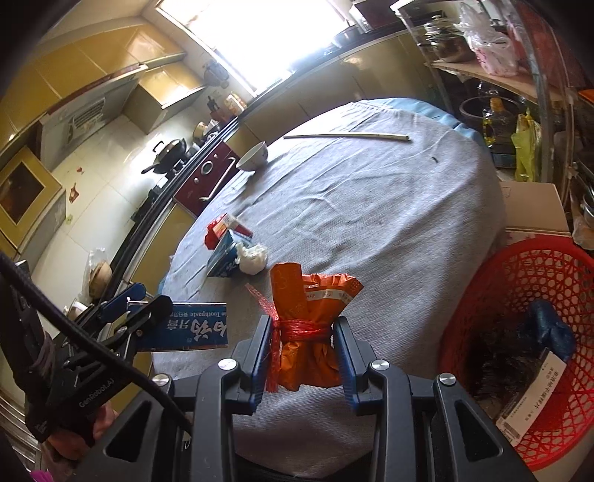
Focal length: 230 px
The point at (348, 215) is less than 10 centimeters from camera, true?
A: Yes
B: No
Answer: B
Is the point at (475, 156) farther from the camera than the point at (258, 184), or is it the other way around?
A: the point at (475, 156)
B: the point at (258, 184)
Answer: B
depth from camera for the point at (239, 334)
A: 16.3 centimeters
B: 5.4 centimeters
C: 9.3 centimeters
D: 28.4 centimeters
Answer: D
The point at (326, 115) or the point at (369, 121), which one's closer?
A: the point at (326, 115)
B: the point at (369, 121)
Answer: B
